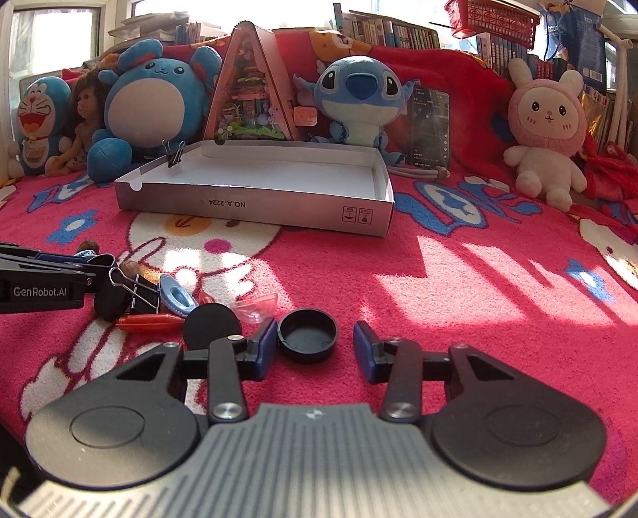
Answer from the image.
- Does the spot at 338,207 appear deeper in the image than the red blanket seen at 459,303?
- yep
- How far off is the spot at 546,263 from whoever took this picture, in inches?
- Approximately 9.5 inches.
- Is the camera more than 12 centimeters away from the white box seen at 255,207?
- yep
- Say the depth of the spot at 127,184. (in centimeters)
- 27.0 centimeters.
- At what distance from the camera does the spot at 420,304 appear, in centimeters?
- About 19.5 centimeters.
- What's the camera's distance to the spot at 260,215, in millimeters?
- Looks like 271 millimeters.
